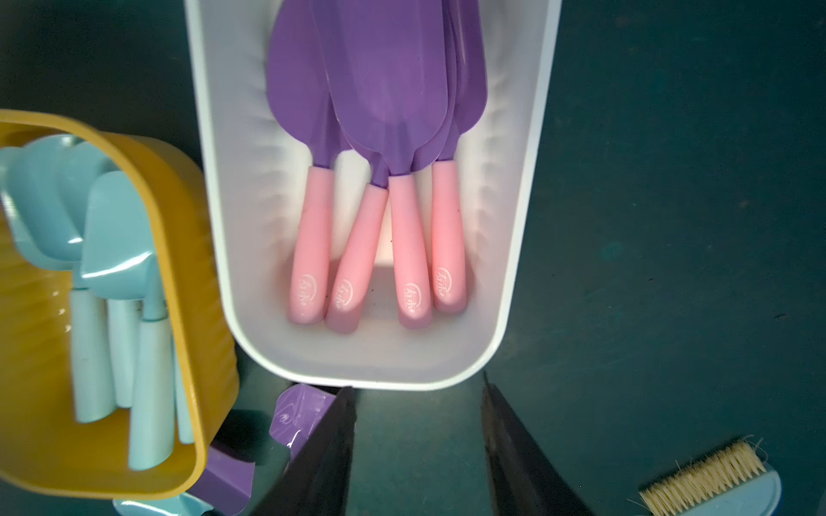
Determine whether the tan brush at (727, 482) is positioned to the right of the gripper in the frame.

yes

What distance is the purple shovel at (297, 79) from the robot's fingertips in millimetres? Just the number.

176

Need the left-right offset of the white box at (256, 164) wrt the fingertips. I need it in millimetres.

left 95

For the tool to point directly at the tan brush at (727, 482), does it move up or down in the camera picture?

down

